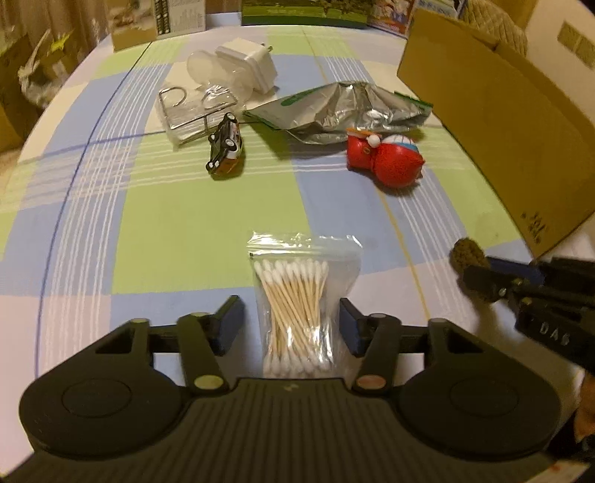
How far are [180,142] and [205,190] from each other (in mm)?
68

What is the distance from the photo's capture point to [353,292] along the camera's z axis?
0.593ft

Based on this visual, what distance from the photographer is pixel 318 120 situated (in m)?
0.226

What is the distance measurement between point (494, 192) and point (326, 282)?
0.796 ft

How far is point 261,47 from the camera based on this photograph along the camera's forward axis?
0.234 metres

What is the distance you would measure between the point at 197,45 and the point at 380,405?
0.498m

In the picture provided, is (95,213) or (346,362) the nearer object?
(346,362)

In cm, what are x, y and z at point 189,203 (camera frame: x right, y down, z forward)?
(-7.9, -2.6, 20.6)

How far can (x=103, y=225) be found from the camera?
187 mm

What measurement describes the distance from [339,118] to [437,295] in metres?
0.176

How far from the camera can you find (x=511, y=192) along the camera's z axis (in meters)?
0.227

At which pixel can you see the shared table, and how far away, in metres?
(156, 223), 0.194 metres

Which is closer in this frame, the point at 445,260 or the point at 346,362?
the point at 346,362

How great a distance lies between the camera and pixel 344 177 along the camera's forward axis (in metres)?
0.234

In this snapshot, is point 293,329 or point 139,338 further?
point 293,329

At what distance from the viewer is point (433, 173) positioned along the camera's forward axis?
252 millimetres

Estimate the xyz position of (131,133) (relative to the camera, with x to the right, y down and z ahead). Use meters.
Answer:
(-0.168, -0.108, 0.243)

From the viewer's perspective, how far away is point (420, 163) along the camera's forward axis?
0.203 metres
